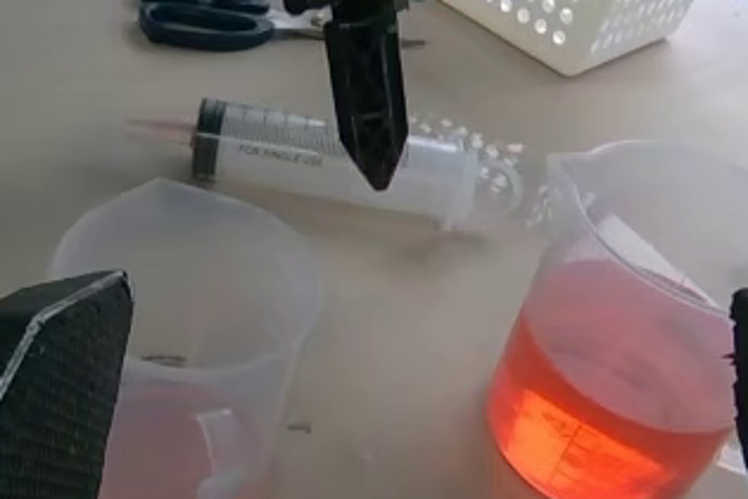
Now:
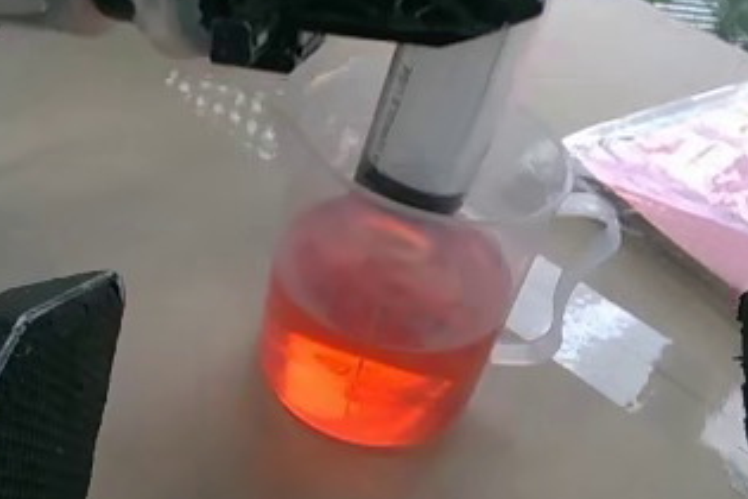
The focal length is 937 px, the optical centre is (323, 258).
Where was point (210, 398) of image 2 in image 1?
[431, 433]
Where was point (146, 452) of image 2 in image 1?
[367, 474]
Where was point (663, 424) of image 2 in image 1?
out of view
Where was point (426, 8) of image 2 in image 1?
moved
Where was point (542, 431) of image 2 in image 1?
out of view
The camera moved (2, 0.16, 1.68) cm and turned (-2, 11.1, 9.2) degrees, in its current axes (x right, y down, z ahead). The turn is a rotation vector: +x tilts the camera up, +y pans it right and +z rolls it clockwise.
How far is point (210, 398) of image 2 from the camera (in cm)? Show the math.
Same point in image 1: (431, 433)
Lens distortion: small
With the camera's turn undone = (431, 433) rotated by (2, -11.1, -9.2) degrees = (273, 394)
Shift in x = 273 - 210 = 63 px
Pixels from centre = 273 - 323 = -50 px
Depth = (focal length · move right - pixels from centre · move ahead) / shift = (937 · 2 - (-50) · 1.68) / 63 = (1874 - (-84)) / 63 = 1958 / 63 = 31.1 cm
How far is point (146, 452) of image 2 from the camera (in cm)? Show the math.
Same point in image 1: (367, 474)
Lens distortion: small
With the camera's turn undone = (367, 474) rotated by (2, -11.1, -9.2) degrees = (217, 446)
Shift in x = 217 - 146 = 71 px
Pixels from centre = 217 - 323 = -106 px
Depth = (focal length · move right - pixels from centre · move ahead) / shift = (937 · 2 - (-106) · 1.68) / 71 = (1874 - (-178.08)) / 71 = 2052.08 / 71 = 28.9 cm
